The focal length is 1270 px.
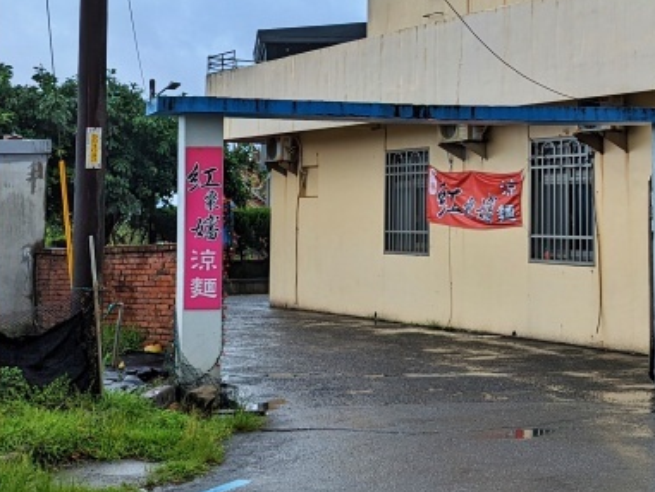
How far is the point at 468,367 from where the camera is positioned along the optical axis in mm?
14963

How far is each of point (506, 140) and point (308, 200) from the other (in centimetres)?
646

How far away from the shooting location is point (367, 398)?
1241 centimetres

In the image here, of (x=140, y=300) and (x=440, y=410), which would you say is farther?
(x=140, y=300)

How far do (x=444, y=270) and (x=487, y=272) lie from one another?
1122mm

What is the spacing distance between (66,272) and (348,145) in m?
8.69

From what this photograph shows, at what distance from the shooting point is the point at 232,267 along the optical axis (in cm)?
3160

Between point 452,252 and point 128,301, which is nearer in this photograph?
point 128,301

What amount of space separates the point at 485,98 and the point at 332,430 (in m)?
8.81

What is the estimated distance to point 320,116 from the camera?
12.5 meters

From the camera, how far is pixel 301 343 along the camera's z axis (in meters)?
17.8

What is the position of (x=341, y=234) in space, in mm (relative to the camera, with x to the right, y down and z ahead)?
(242, -217, 23105)

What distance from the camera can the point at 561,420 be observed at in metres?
11.3

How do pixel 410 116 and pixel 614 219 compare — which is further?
pixel 614 219

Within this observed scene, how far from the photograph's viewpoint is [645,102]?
16.6m

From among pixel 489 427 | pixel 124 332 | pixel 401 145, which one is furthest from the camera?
pixel 401 145

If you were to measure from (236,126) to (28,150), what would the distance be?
1073 cm

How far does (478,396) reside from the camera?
12.6 meters

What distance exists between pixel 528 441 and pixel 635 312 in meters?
6.54

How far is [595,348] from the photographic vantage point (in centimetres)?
1685

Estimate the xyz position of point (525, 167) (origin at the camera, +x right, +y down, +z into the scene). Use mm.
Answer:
(2828, -1134, 18264)

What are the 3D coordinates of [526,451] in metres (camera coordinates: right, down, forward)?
(1.49, 1.52, 9.76)

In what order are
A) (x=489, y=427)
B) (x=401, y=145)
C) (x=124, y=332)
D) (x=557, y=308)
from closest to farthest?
(x=489, y=427)
(x=124, y=332)
(x=557, y=308)
(x=401, y=145)
